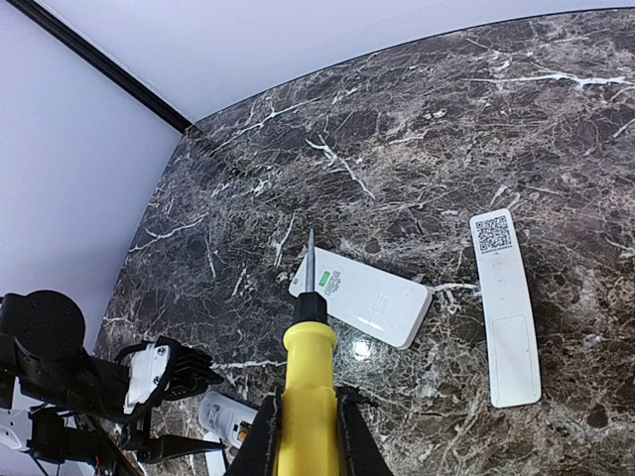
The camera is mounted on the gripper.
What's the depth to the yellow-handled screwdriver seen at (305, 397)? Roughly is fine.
roughly 89 millimeters
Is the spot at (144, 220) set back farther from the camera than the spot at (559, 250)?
yes
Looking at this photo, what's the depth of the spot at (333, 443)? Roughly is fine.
roughly 67 millimeters
